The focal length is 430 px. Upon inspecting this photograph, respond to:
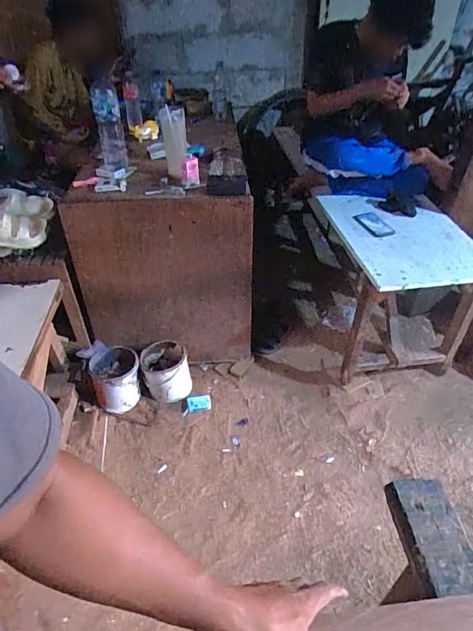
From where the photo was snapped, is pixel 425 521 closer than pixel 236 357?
Yes

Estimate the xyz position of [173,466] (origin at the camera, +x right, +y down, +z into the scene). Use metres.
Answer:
(-0.228, 0.550, 1.567)

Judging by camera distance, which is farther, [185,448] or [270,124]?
[270,124]

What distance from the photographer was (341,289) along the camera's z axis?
2.12m

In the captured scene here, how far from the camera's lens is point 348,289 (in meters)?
2.06

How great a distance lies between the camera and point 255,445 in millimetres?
1625

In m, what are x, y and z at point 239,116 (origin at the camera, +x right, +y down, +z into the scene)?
(0.015, -0.942, 2.045)

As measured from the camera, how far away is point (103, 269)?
1.57 m

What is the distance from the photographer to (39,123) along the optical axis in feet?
5.81

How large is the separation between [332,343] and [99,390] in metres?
1.01

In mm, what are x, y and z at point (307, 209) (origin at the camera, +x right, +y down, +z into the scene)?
(396, -588, 2393)

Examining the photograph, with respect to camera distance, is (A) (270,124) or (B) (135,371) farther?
(A) (270,124)

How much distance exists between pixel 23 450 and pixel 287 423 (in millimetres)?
1461

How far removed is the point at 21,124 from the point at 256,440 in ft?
5.27

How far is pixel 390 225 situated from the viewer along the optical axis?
1.50 m

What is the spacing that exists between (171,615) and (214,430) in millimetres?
1274

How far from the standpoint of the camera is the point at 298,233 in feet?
8.40

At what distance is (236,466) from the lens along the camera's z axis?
155.3cm

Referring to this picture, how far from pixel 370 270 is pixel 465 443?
2.524ft

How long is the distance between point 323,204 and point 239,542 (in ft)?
4.07

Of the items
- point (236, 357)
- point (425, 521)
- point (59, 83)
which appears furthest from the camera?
point (236, 357)

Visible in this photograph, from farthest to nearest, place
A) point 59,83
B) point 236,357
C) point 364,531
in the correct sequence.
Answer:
point 236,357 → point 59,83 → point 364,531

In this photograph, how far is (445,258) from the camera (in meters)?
1.37
